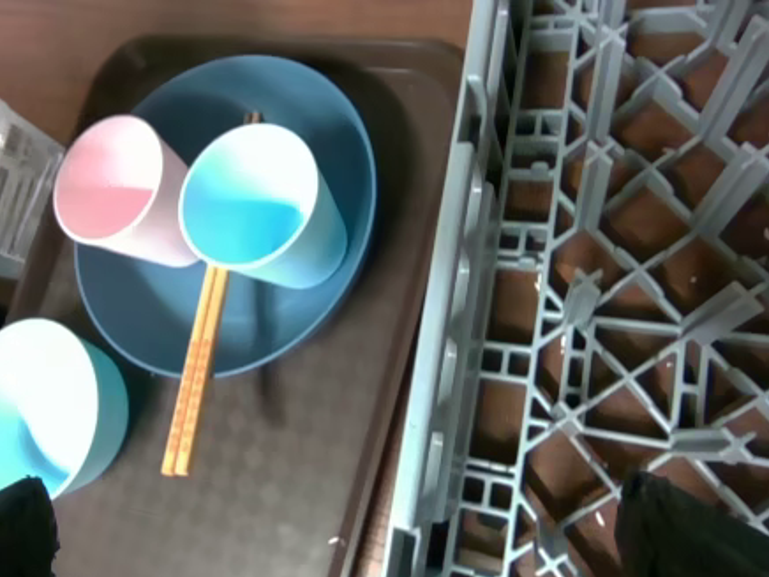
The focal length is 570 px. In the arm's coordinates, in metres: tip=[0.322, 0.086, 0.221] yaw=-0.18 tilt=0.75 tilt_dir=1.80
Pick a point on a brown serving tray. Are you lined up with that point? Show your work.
Brown serving tray: pixel (212, 553)
Spot straight below the gripper: (471, 484)
Gap right in the picture ~ -0.156 m
Gap up in the picture ~ -0.045 m
Picture right, in the arm's axes = (cos(yaw), sin(yaw)) = (cos(-0.18), sin(-0.18)) = (0.984, -0.179)
Picture up, in the arm's axes = (-sin(yaw), cos(yaw)) = (0.179, 0.984)
Move = gap right * picture right + gap up * picture up = -0.156 * (0.984, -0.179) + (-0.045) * (0.179, 0.984) = (-0.162, -0.016) m
Target = tip + move = (0.322, 0.086) + (-0.162, -0.016) = (0.160, 0.070) m
Length of the move = sqrt((-0.162)**2 + (-0.016)**2) = 0.163 m
Lined up (within 0.02 m)? 0.163 >= 0.02, so no
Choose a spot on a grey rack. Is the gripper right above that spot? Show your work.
Grey rack: pixel (522, 138)
Spot straight below the gripper: (471, 484)
Gap right in the picture ~ 0.039 m
Gap up in the picture ~ 0.185 m
Picture right, in the arm's axes = (cos(yaw), sin(yaw)) = (cos(-0.18), sin(-0.18)) = (0.984, -0.179)
Picture up, in the arm's axes = (-sin(yaw), cos(yaw)) = (0.179, 0.984)
Move = gap right * picture right + gap up * picture up = 0.039 * (0.984, -0.179) + 0.185 * (0.179, 0.984) = (0.071, 0.175) m
Target = tip + move = (0.322, 0.086) + (0.071, 0.175) = (0.393, 0.261) m
Length of the move = sqrt(0.071**2 + 0.175**2) = 0.189 m
Lined up (within 0.02 m)? 0.189 >= 0.02, so no
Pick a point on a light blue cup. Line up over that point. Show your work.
Light blue cup: pixel (39, 413)
Spot straight below the gripper: (471, 484)
Gap right in the picture ~ -0.301 m
Gap up in the picture ~ 0.041 m
Picture right, in the arm's axes = (cos(yaw), sin(yaw)) = (cos(-0.18), sin(-0.18)) = (0.984, -0.179)
Picture up, in the arm's axes = (-sin(yaw), cos(yaw)) = (0.179, 0.984)
Move = gap right * picture right + gap up * picture up = -0.301 * (0.984, -0.179) + 0.041 * (0.179, 0.984) = (-0.289, 0.094) m
Target = tip + move = (0.322, 0.086) + (-0.289, 0.094) = (0.033, 0.180) m
Length of the move = sqrt((-0.289)**2 + 0.094**2) = 0.304 m
Lined up before the move (within 0.02 m)? 0.304 >= 0.02, so no
